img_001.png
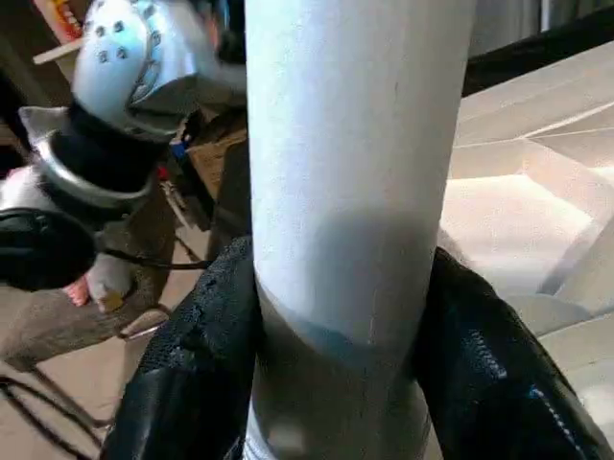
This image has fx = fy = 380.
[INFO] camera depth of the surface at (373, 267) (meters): 0.071
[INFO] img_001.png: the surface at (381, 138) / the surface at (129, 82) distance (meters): 0.184
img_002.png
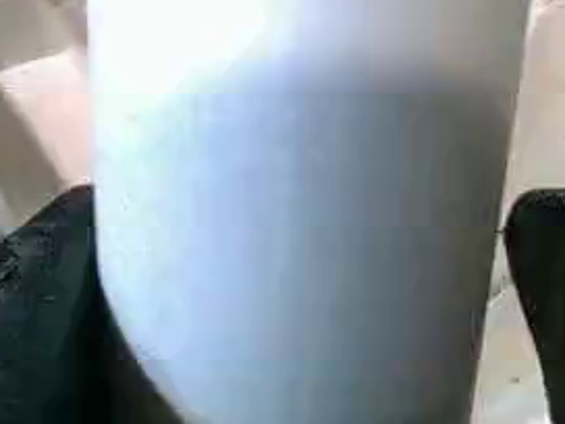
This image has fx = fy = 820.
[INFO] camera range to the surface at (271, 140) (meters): 0.069
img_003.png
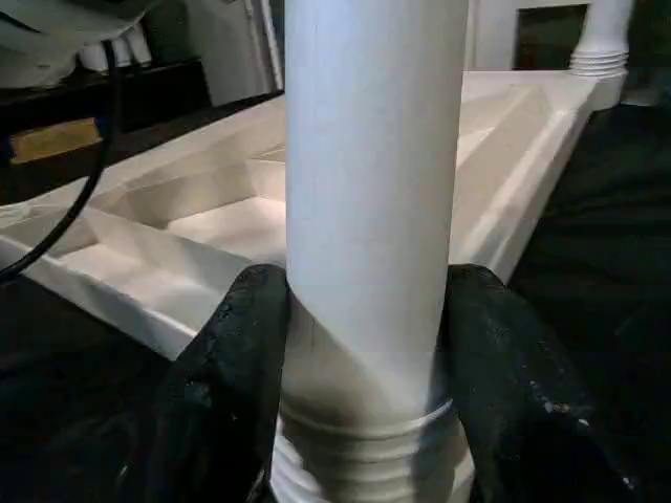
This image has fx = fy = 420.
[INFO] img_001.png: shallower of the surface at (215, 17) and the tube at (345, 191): tube at (345, 191)
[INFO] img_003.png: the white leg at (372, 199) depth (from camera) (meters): 0.085
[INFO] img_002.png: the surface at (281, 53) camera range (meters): 0.067
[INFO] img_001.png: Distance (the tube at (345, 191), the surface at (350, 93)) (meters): 0.017
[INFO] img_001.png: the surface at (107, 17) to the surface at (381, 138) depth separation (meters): 0.124
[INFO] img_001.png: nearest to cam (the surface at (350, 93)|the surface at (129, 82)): surface at (350, 93)
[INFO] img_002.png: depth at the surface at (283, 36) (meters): 0.066
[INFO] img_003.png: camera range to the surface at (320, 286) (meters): 0.090
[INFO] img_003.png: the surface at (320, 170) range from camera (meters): 0.086
